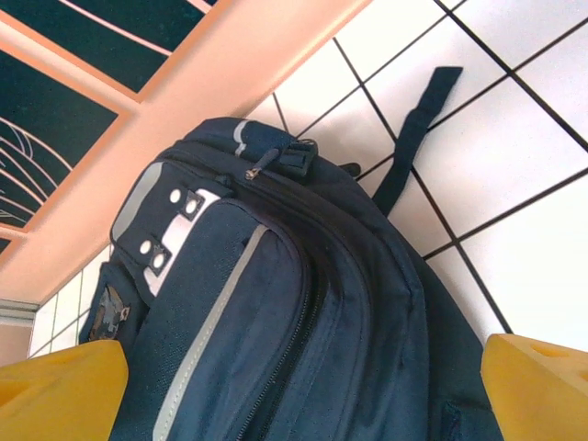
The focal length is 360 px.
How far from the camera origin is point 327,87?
41.0 centimetres

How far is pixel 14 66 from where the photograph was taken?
412 mm

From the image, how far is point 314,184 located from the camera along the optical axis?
299 millimetres

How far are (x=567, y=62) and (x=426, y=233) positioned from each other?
15.6 centimetres

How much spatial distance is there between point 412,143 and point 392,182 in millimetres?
37

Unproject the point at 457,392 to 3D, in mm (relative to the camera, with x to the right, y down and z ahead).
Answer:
(98, 101, 215)

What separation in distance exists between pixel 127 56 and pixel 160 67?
38 millimetres

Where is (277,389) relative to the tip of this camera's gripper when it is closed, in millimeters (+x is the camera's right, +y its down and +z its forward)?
(-11, 56, 105)

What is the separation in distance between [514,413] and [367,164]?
27.8 cm

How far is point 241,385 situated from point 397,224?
179 millimetres

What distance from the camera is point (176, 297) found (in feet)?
0.91

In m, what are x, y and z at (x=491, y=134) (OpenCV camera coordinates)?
(0.151, -0.069, 0.275)

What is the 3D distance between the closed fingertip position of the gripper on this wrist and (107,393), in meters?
0.05

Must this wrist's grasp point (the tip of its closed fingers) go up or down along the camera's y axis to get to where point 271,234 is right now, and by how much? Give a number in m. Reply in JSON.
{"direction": "up", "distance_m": 0.028}

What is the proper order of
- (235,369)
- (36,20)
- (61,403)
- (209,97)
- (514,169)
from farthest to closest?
(209,97)
(36,20)
(514,169)
(235,369)
(61,403)

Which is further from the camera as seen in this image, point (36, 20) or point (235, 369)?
point (36, 20)

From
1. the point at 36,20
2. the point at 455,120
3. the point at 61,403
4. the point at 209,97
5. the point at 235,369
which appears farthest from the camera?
the point at 209,97

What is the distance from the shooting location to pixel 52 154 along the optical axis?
1.686 ft

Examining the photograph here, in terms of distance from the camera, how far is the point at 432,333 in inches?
9.04

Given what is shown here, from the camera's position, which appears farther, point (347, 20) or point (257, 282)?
point (347, 20)

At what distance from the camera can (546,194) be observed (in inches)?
9.42

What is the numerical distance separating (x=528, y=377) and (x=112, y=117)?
537 millimetres

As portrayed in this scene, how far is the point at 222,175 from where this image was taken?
13.41 inches

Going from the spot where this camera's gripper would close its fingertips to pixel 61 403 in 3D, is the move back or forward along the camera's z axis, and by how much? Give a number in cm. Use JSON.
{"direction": "back", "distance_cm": 2.3}

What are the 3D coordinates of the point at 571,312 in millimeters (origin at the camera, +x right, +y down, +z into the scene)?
(163, 52, 212)

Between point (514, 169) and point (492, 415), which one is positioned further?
point (514, 169)

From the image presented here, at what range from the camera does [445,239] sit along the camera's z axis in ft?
0.89
